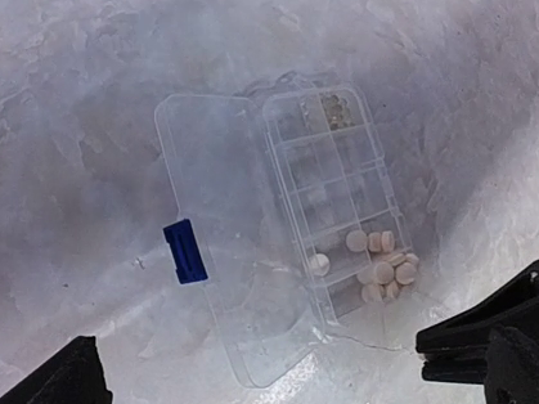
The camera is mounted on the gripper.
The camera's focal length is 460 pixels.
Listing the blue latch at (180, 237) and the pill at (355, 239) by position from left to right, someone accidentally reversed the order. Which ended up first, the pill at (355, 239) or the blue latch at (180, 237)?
the pill
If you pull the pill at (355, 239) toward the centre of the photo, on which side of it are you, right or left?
left
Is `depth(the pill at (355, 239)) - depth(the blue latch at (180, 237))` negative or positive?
positive
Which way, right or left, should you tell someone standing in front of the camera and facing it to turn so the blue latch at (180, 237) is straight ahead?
right
